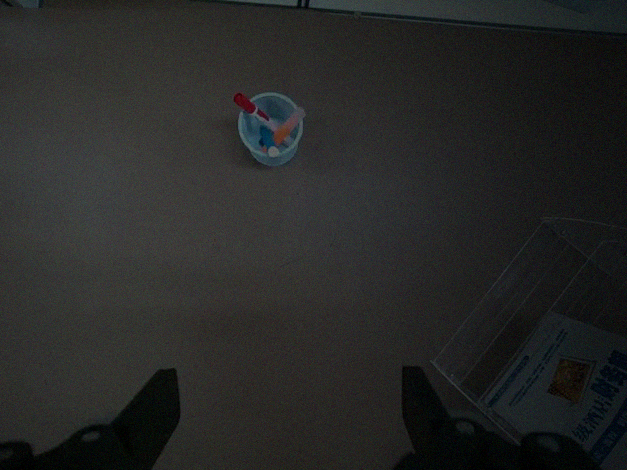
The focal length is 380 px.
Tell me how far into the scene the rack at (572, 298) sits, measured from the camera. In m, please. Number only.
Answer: 0.643
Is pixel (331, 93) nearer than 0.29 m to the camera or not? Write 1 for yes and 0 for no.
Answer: 0
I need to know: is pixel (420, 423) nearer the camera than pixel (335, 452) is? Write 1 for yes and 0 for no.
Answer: 1
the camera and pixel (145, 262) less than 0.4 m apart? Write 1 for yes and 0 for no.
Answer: 0
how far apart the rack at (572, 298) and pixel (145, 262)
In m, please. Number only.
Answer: 0.720
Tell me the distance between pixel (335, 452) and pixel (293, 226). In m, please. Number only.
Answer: 0.388
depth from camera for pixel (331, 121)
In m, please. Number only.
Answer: 0.628
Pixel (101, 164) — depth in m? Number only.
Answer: 0.613
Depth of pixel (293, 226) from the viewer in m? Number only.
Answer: 0.627
